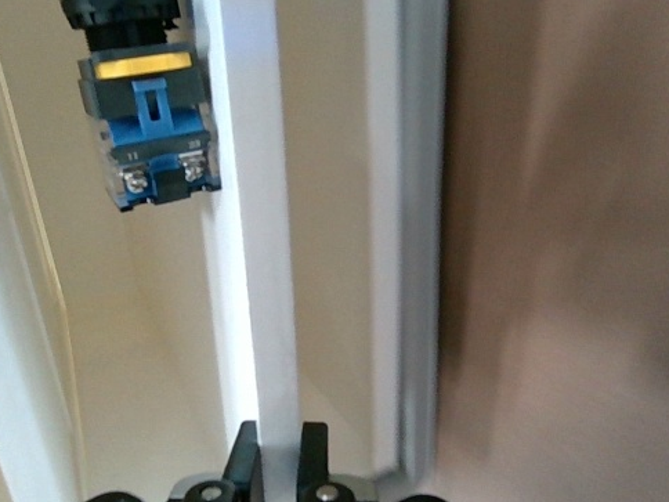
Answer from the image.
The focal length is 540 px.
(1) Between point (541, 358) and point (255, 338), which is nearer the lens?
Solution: point (255, 338)
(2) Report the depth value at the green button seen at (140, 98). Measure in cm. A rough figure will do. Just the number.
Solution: 12
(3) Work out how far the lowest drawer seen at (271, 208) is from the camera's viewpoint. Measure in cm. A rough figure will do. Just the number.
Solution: 12
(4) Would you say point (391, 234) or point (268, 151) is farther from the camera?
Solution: point (391, 234)
